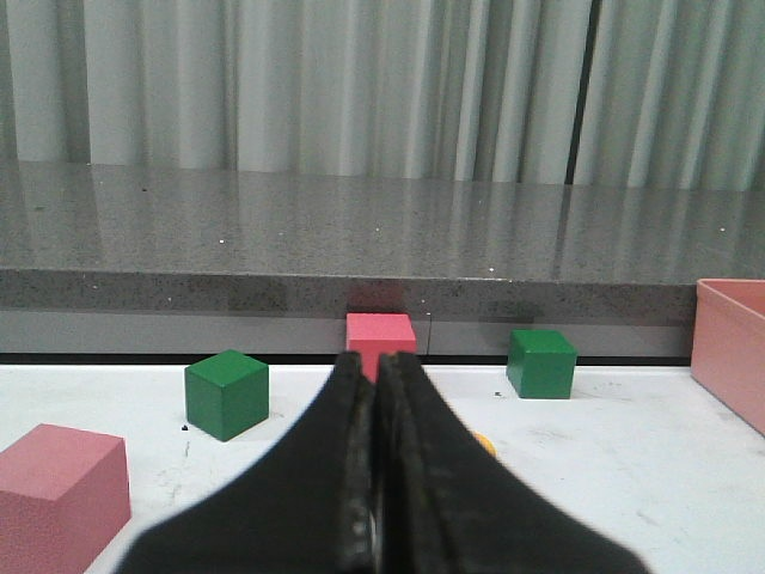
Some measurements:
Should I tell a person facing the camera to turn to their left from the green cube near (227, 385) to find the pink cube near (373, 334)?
yes

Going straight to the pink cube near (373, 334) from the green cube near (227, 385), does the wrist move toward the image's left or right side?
right

